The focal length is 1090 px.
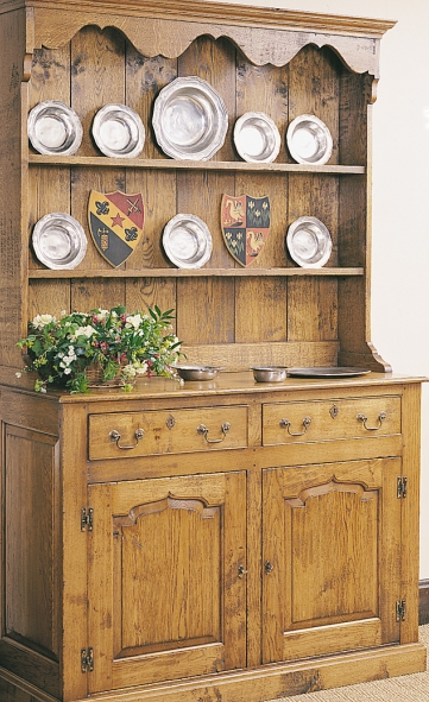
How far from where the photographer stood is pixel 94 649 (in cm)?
338

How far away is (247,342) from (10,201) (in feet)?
3.52

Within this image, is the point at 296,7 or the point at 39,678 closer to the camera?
the point at 39,678

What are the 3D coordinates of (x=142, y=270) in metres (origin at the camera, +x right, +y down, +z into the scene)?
(-0.25, -0.27, 3.69)

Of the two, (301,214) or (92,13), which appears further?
(301,214)

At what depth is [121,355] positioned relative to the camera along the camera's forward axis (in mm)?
3422

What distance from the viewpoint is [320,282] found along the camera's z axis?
4.25m

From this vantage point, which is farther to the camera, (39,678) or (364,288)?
(364,288)

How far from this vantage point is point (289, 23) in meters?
3.85

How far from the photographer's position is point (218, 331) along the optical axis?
13.3ft

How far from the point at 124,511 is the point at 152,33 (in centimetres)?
159

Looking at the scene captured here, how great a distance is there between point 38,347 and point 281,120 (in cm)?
138

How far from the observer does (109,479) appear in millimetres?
3382

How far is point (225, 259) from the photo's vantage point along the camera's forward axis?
13.3 ft

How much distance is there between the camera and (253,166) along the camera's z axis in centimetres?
388

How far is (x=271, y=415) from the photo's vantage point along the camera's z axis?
3624 millimetres

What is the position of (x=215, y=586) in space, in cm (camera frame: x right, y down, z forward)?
(0, 78, 358)

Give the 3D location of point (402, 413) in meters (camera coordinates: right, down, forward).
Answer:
(0.67, 0.22, 3.88)

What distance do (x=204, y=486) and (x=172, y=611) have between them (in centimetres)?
41

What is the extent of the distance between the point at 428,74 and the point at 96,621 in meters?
2.53

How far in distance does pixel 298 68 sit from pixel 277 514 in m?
1.70
